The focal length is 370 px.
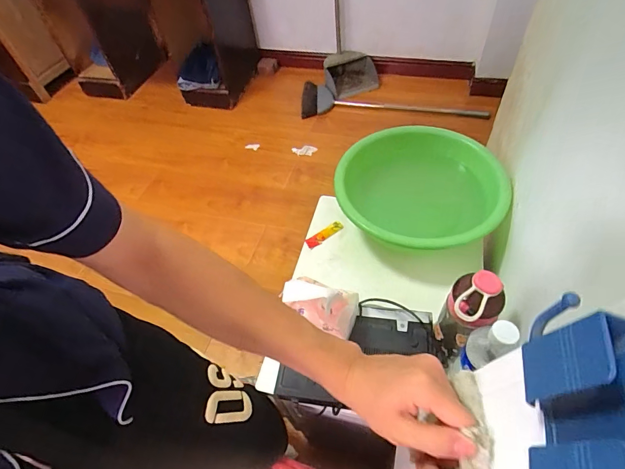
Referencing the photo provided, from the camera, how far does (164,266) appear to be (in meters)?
0.337

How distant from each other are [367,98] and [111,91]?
4.606 feet

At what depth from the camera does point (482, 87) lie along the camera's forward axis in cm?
168.5

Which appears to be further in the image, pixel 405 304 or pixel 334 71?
pixel 334 71

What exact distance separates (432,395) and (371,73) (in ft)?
6.636

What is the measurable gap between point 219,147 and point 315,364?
175.0 cm

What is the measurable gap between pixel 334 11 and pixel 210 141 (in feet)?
3.761

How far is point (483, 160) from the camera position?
0.802 m

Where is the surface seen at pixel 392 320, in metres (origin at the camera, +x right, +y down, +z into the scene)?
(0.141, 0.152, 0.649)

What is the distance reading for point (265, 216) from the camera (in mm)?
1508

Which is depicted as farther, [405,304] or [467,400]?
[405,304]

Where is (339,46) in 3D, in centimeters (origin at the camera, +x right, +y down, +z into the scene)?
(18.3, -128.0, 251.6)

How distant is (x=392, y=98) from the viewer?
1872mm

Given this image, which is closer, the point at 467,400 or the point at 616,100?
the point at 467,400

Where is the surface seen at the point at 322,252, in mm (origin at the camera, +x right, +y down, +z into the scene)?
(23, 39, 805)

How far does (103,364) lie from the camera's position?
0.427 metres

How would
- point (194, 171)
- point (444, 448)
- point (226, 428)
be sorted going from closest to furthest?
point (444, 448) → point (226, 428) → point (194, 171)

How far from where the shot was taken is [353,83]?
2126 mm

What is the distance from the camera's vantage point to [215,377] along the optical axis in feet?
1.839

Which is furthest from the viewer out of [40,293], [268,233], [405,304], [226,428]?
[268,233]

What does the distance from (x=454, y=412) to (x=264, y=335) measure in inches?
6.99

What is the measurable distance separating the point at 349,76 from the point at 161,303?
201.6cm

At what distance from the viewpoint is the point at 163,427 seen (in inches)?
19.32
